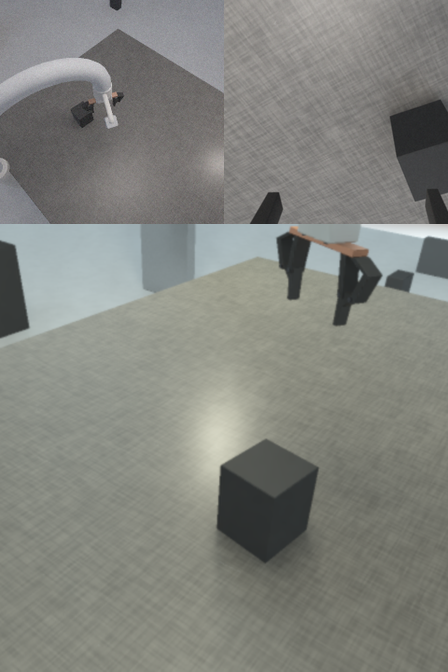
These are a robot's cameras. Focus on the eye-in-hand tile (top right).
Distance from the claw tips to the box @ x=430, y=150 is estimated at 6 inches.
